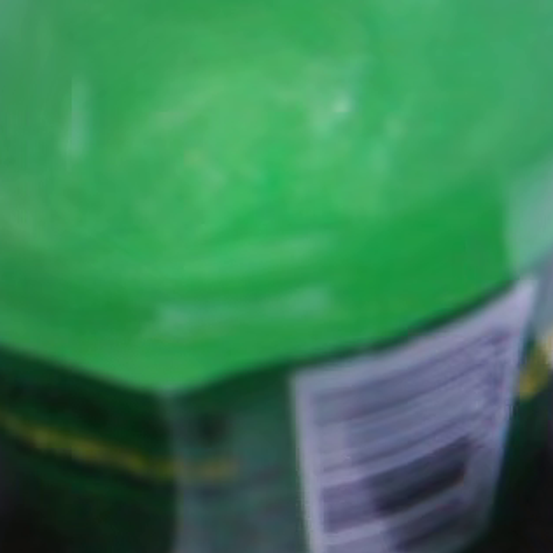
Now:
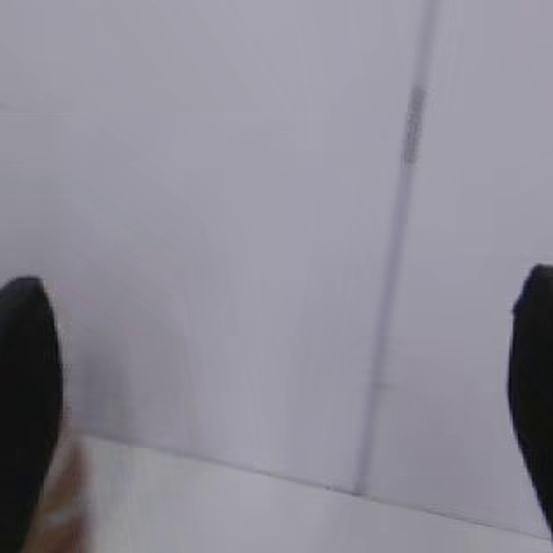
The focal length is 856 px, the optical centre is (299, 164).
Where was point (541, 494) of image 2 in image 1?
on the gripper
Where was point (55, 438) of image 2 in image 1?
on the gripper
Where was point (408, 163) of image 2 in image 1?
out of view
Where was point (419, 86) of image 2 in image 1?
out of view
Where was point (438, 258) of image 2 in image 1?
out of view
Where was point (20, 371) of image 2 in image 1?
on the gripper
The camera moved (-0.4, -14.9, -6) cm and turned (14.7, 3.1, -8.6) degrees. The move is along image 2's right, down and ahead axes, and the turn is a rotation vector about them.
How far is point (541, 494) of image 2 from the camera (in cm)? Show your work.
Same point in image 1: it moves with the camera, so can't triangulate
Depth ≈ 11.3 cm
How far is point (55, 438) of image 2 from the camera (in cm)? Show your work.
Same point in image 1: it moves with the camera, so can't triangulate
Depth ≈ 11.8 cm
